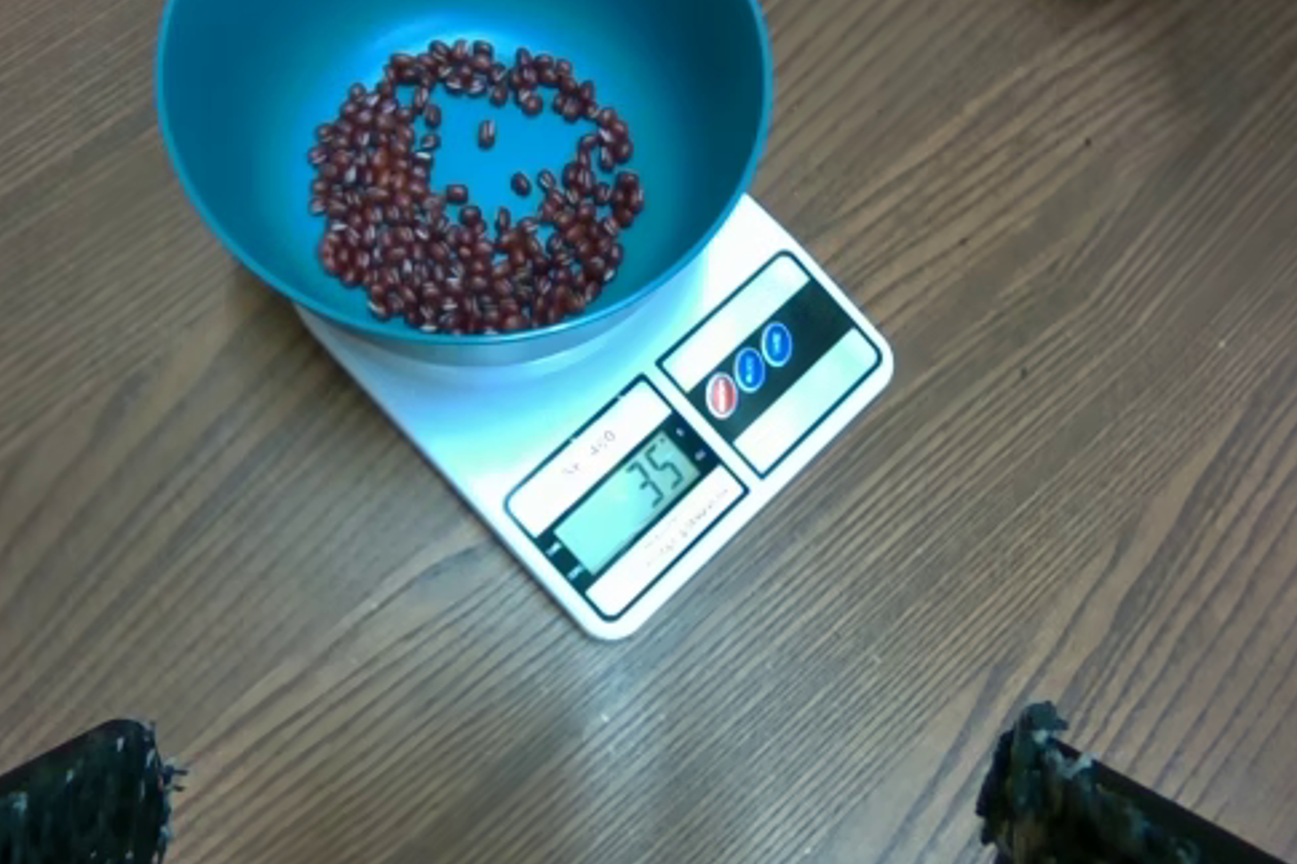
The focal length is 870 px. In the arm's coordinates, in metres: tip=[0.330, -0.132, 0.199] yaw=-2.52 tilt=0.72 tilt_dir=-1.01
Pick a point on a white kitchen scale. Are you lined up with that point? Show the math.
White kitchen scale: pixel (619, 448)
Where the gripper would land if lowered vertically: (551, 726)
Offset right in the picture ≈ 0.021 m
Offset up in the picture ≈ 0.091 m
Picture right, in the arm's axes = (cos(yaw), sin(yaw)) = (cos(-2.52), sin(-2.52)) = (-0.813, -0.582)
Picture up, in the arm's axes = (-sin(yaw), cos(yaw)) = (0.582, -0.813)
Move = offset right × picture right + offset up × picture up = 0.021 × (-0.813, -0.582) + 0.091 × (0.582, -0.813) = (0.036, -0.086) m
Goal = tip + move = (0.330, -0.132) + (0.036, -0.086) = (0.366, -0.218) m
Distance to move = √(0.036² + (-0.086)²) = 0.093 m
Lined up (within 0.02 m)? 0.093 ≥ 0.02, so no
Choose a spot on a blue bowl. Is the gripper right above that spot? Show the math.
Blue bowl: pixel (268, 46)
Where the gripper would land if lowered vertically: (551, 726)
Offset right in the picture ≈ -0.094 m
Offset up in the picture ≈ 0.204 m
Picture right, in the arm's axes = (cos(yaw), sin(yaw)) = (cos(-2.52), sin(-2.52)) = (-0.813, -0.582)
Picture up, in the arm's axes = (-sin(yaw), cos(yaw)) = (0.582, -0.813)
Move = offset right × picture right + offset up × picture up = -0.094 × (-0.813, -0.582) + 0.204 × (0.582, -0.813) = (0.195, -0.111) m
Goal = tip + move = (0.330, -0.132) + (0.195, -0.111) = (0.525, -0.243) m
Distance to move = √(0.195² + (-0.111)²) = 0.224 m
Lined up (within 0.02 m)? 0.224 ≥ 0.02, so no
